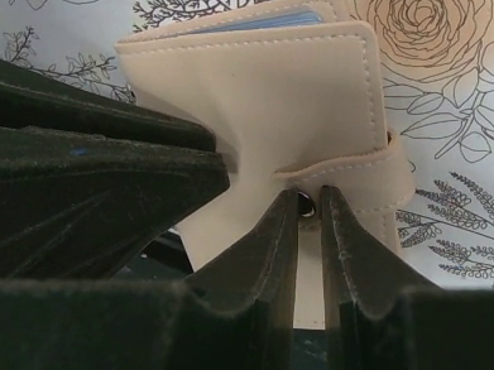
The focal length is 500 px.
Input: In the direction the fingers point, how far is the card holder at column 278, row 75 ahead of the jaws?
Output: 0.022 m
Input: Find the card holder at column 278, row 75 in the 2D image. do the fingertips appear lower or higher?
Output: lower
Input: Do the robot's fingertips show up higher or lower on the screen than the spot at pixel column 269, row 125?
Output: lower
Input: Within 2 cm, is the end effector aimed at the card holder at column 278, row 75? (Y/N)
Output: N
